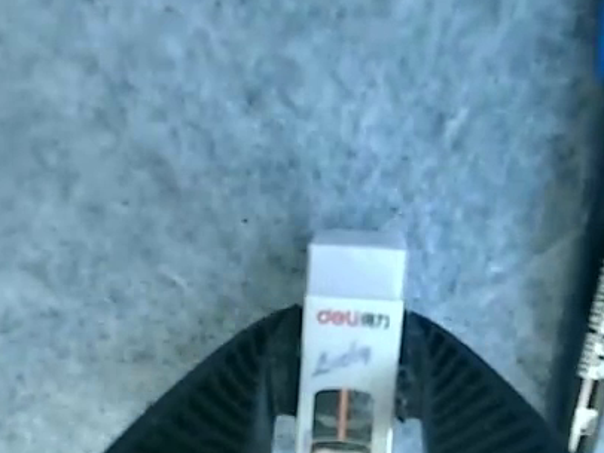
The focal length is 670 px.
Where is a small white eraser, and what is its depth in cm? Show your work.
Position in the image: (353, 358)
Edge pixels: (298, 393), (394, 400)
Span in the image = sqrt((394 - 298)**2 + (400 - 393)**2) = 96 px
Actual span ~ 1.6 cm
Depth = focal length * actual span / span in the image = 670 * 1.6 / 96 = 11.2 cm
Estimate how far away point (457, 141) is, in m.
0.11
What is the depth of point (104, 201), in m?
0.12
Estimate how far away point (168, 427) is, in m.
0.09
